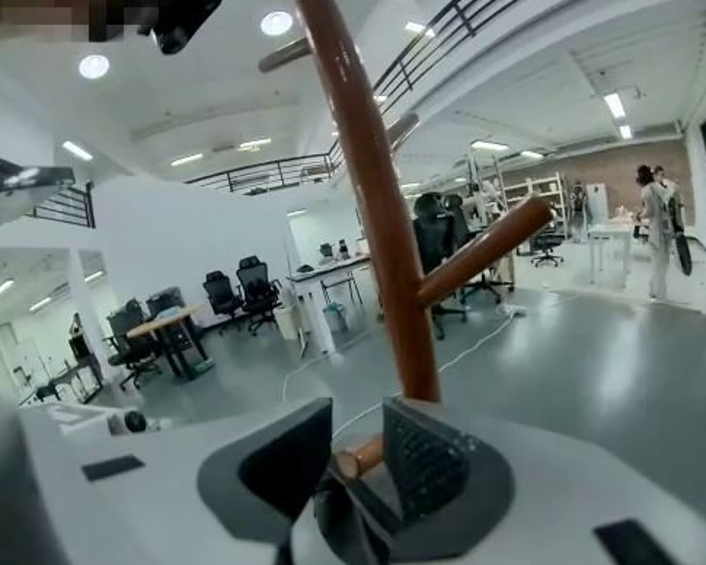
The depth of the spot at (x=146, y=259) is three hundred twenty-two centimetres.
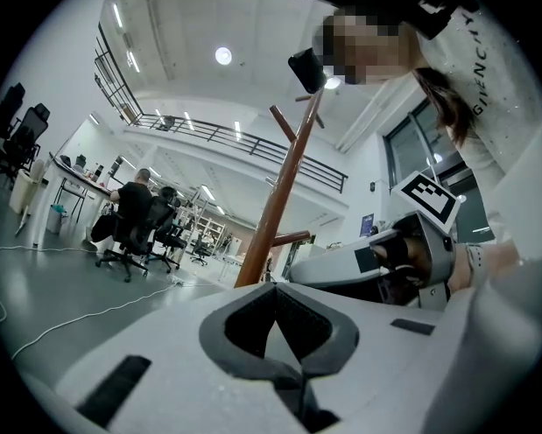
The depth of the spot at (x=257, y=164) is two hundred ninety-two centimetres.
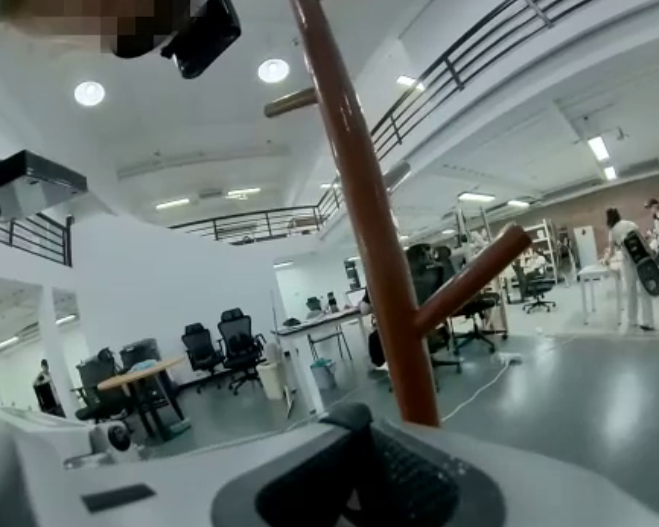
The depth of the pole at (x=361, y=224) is fifteen centimetres.
